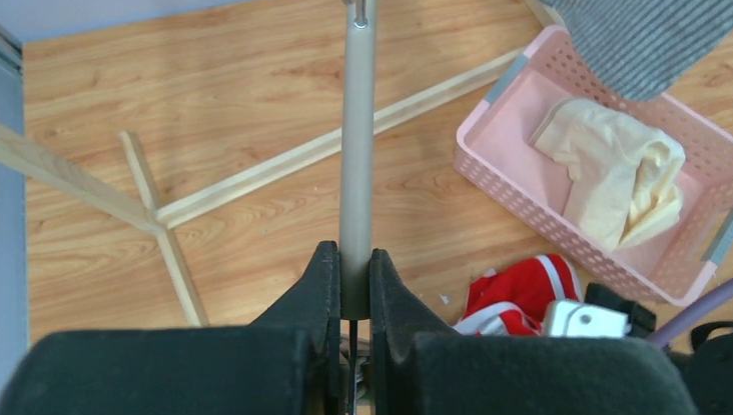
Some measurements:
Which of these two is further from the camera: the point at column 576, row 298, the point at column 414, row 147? The point at column 414, row 147.
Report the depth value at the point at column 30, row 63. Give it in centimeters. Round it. Maybe 59 centimeters.
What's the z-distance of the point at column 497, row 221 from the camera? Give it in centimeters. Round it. I'd say 54 centimeters.
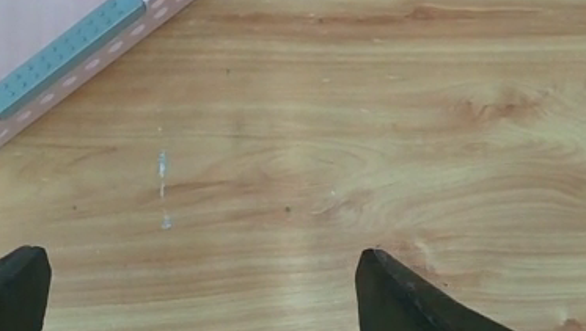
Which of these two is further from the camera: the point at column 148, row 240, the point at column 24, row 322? The point at column 148, row 240.
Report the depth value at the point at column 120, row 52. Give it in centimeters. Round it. Maybe 35 centimeters.
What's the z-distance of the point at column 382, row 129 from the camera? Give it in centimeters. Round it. I'd say 37 centimeters.
